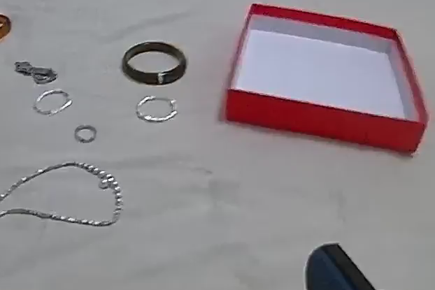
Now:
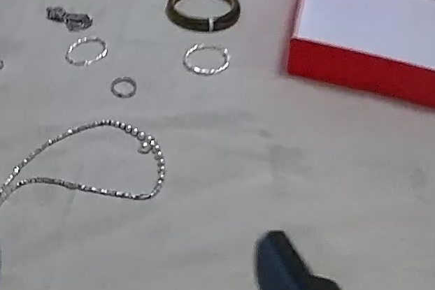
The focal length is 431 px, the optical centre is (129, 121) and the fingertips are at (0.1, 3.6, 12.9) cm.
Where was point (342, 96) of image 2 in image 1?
[273, 138]
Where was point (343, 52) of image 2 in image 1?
[274, 100]
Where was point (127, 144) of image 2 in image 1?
[89, 181]
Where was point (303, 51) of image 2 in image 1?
[240, 100]
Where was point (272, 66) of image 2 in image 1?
[213, 113]
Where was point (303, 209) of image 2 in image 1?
[237, 231]
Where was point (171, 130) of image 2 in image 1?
[126, 169]
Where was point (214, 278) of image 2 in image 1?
[162, 287]
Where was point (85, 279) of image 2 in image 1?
out of view
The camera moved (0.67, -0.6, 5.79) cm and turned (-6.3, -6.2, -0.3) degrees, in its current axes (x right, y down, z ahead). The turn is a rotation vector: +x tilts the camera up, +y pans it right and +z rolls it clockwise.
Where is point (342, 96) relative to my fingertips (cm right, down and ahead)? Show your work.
Same point in image 1: (273, 138)
Lens distortion: too large to triangulate
Estimated depth ≈ 31.9 cm
Right of the camera ≈ 17.3 cm
Down from the camera ≈ -2.1 cm
From the fingertips = (right, down, depth) - fingertips = (17.3, -2.1, 31.9) - (0.1, 3.6, 12.9) = (17.2, -5.7, 19.0) cm
Between the fingers? no
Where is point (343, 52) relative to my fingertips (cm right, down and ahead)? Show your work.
Same point in image 1: (274, 100)
Lens distortion: too large to triangulate
Estimated depth ≈ 30.4 cm
Right of the camera ≈ 16.7 cm
Down from the camera ≈ -5.4 cm
From the fingertips = (right, down, depth) - fingertips = (16.7, -5.4, 30.4) - (0.1, 3.6, 12.9) = (16.6, -9.0, 17.5) cm
Between the fingers? no
